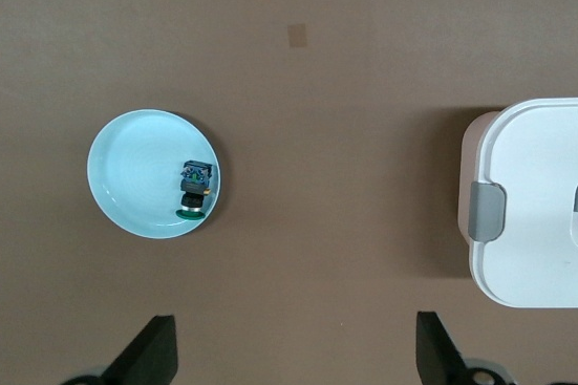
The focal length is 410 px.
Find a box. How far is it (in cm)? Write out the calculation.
Location: (562, 214)
Opposite edges: (557, 98), (557, 307)
Span in the image = 307 − 98 = 209 px
Physical span ≈ 23.3 cm
Depth = focal length × physical span ÷ span in the image = 410 × 23.3 ÷ 209 = 45.7 cm
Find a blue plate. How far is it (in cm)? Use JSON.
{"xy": [132, 177], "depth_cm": 58.0}
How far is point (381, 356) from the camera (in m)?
0.644
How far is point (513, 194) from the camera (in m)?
0.427
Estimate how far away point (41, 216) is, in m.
0.596
